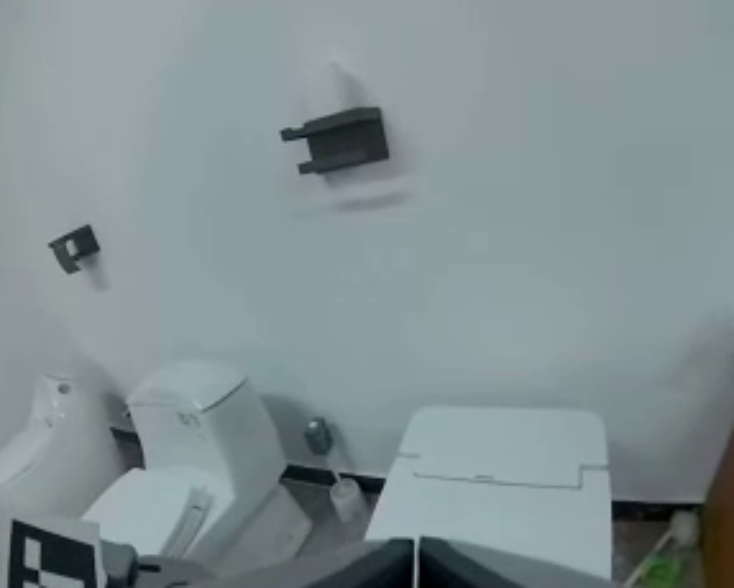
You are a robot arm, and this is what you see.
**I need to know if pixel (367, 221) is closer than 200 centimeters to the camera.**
Yes

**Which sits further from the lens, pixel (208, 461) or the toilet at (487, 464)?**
Pixel (208, 461)

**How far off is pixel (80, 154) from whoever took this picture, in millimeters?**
About 1140 millimeters

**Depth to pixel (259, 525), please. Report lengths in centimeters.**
About 97.4 centimeters

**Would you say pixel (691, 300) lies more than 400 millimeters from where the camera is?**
Yes

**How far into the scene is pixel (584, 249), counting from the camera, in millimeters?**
About 652 millimeters

